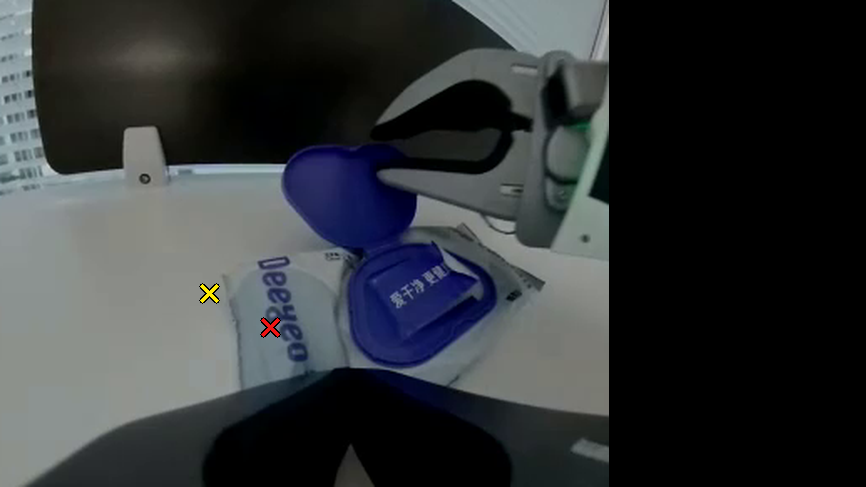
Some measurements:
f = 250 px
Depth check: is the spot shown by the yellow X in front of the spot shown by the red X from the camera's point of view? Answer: No.
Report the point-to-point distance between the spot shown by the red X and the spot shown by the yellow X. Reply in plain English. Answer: Roughly 2.2 in in a straight line.
